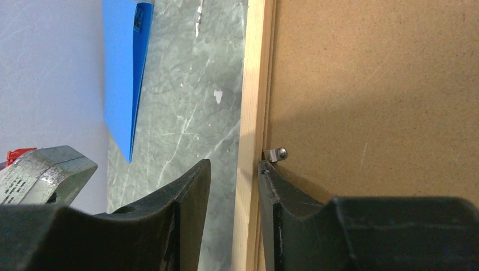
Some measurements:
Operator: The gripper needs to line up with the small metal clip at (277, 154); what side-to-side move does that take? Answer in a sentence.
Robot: Seen from the wrist camera, the small metal clip at (277, 154) is offset from the fingertips by 2.6 centimeters right.
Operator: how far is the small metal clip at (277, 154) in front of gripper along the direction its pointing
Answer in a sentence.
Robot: Along where the gripper points, the separation between its tips and the small metal clip at (277, 154) is 0.6 centimeters.
